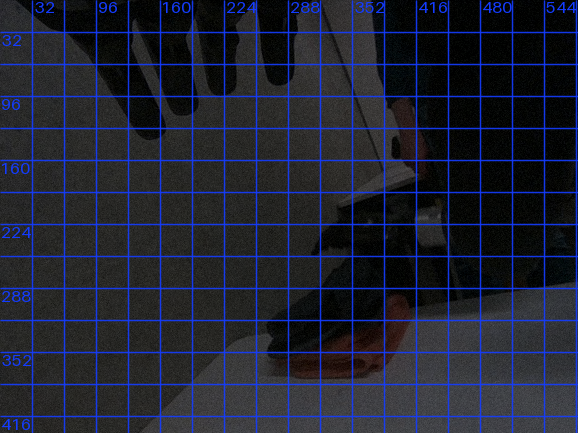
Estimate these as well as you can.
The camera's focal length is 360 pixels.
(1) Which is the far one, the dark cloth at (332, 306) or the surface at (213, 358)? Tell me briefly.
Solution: The surface at (213, 358).
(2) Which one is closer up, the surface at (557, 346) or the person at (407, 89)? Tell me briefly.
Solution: Closer: the surface at (557, 346)
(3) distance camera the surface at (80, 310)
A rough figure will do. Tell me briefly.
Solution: Depth: 25 inches.
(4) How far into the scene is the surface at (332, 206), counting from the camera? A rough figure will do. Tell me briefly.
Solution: Roughly 68 inches.
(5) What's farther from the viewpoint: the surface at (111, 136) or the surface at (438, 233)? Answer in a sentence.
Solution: The surface at (111, 136) is farther.
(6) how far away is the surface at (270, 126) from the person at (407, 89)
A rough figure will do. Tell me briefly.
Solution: 23 inches or so.
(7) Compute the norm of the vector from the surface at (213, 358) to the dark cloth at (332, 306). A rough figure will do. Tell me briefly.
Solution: ~17 inches
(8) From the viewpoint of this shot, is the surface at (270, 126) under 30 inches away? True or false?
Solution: False
